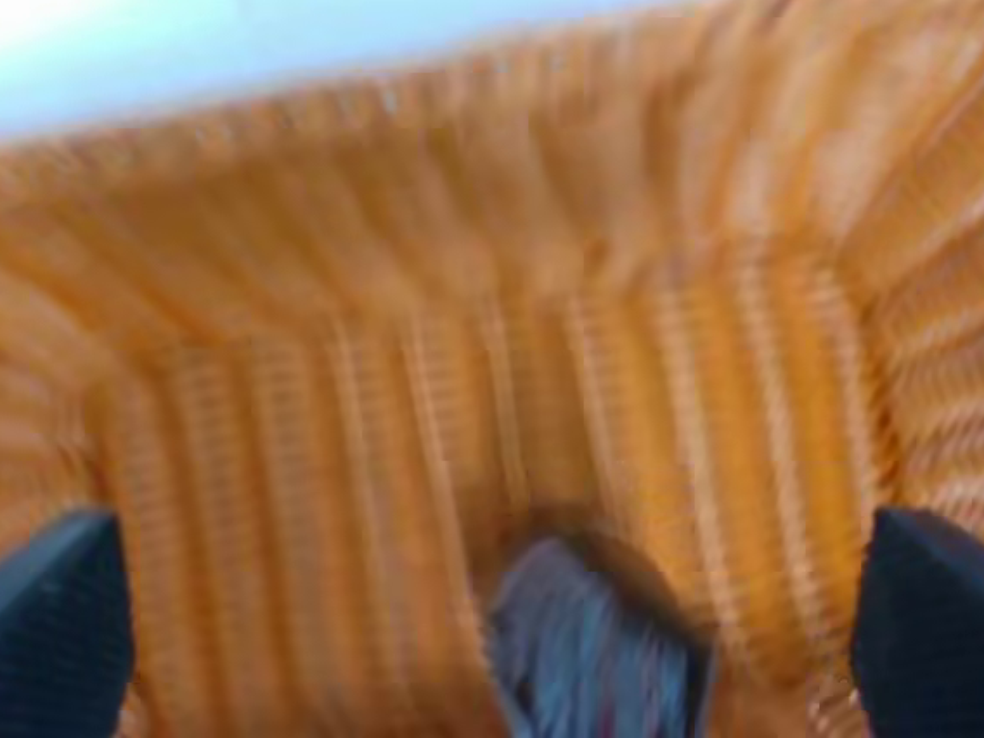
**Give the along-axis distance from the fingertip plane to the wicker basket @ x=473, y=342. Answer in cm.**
16.7 centimeters

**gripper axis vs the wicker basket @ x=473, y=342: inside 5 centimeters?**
yes

